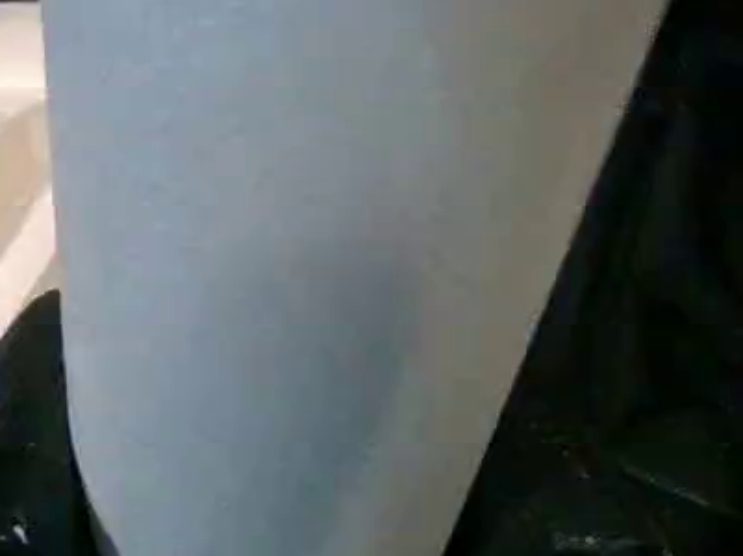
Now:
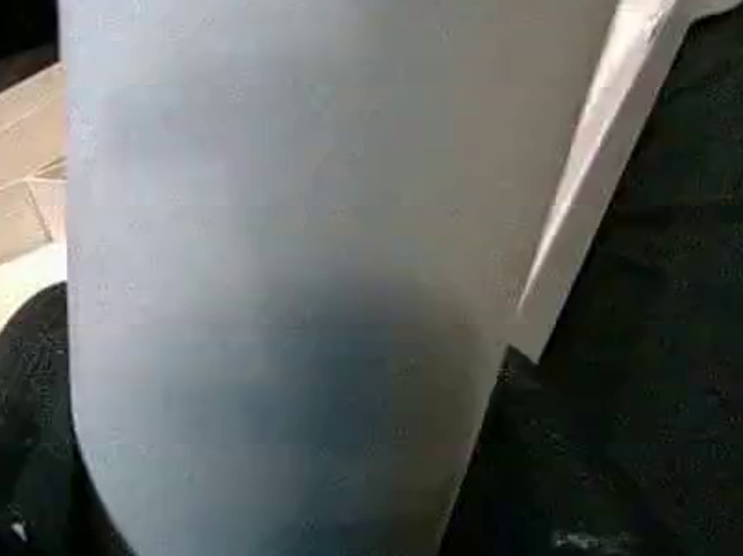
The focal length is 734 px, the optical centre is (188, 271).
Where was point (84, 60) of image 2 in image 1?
moved
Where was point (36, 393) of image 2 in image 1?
on the gripper
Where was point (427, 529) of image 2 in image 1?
on the gripper
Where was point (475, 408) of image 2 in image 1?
on the gripper
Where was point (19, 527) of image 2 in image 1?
on the gripper
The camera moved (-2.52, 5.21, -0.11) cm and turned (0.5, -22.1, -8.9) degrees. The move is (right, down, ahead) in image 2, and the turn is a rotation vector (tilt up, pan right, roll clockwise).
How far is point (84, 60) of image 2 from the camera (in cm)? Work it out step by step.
Same point in image 1: it moved, so can't triangulate
Depth by eye ≈ 5.7 cm
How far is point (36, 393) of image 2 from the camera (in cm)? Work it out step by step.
Same point in image 1: it moves with the camera, so can't triangulate
Depth by eye ≈ 7.6 cm
